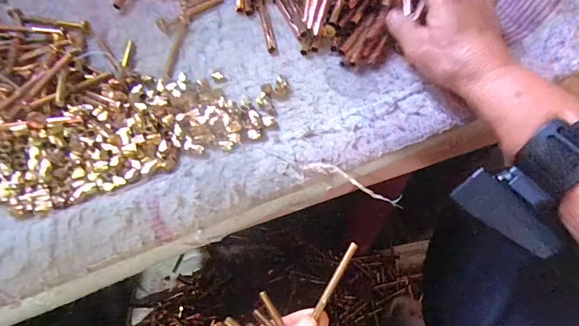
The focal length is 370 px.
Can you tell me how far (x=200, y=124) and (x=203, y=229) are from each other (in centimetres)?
8.2

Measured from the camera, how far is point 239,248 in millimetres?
726

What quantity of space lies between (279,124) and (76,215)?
0.154m

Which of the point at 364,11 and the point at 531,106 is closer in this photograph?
the point at 531,106

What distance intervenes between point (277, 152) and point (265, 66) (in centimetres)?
9.5

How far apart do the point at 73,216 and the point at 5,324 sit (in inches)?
2.95

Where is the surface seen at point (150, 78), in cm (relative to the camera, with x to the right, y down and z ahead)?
(-11.7, -7.1, 31.6)

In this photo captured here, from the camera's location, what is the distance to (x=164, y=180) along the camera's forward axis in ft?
0.858

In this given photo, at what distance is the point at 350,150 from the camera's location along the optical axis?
277 mm

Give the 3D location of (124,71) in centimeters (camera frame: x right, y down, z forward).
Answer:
(-14.3, -7.9, 32.4)

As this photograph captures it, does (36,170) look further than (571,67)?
No

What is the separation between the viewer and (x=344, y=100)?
0.308 meters

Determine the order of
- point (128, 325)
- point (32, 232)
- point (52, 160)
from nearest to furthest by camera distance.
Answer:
point (32, 232) → point (52, 160) → point (128, 325)

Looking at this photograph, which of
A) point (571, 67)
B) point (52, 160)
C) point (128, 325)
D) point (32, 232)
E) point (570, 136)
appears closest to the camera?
point (570, 136)

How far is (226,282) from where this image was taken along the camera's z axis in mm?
689

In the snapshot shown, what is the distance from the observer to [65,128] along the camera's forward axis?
274 millimetres

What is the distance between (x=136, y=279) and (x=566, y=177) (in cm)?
67.6

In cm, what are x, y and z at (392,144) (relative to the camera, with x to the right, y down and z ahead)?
(7.8, -1.4, 28.1)

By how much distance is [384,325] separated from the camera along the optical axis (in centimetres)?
62.0

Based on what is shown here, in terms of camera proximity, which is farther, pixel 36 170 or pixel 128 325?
pixel 128 325

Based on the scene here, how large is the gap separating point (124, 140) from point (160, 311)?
1.594 ft

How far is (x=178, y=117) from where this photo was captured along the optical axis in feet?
0.931

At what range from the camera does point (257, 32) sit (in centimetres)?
35.3
